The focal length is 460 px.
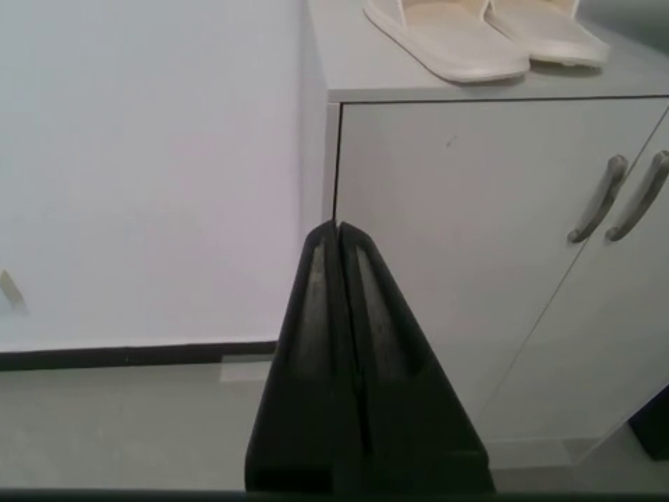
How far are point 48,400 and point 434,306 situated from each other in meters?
0.599

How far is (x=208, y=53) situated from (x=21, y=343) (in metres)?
0.510

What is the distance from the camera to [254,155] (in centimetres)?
46.3

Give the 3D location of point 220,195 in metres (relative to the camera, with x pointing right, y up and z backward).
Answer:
(-0.126, 0.061, -0.491)

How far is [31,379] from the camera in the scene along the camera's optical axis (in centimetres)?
64.7

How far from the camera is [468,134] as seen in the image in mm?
248

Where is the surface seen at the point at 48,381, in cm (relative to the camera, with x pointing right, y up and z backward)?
(-43.4, -19.8, -64.8)

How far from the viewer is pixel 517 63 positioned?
22.7cm

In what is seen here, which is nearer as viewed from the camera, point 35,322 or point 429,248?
point 429,248

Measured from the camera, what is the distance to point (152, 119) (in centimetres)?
42.6

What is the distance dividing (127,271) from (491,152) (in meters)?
0.458

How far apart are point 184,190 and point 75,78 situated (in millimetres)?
145

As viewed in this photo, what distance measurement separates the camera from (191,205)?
1.622 ft

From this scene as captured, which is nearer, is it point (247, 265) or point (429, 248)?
point (429, 248)

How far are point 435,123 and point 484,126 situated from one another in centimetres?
2.7

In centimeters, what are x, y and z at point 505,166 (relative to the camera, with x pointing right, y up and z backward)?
(9.7, 4.8, -26.7)

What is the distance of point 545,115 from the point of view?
247mm

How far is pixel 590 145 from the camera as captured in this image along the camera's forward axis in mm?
266

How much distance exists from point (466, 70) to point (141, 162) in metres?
0.350

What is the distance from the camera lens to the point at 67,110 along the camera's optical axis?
0.409 metres
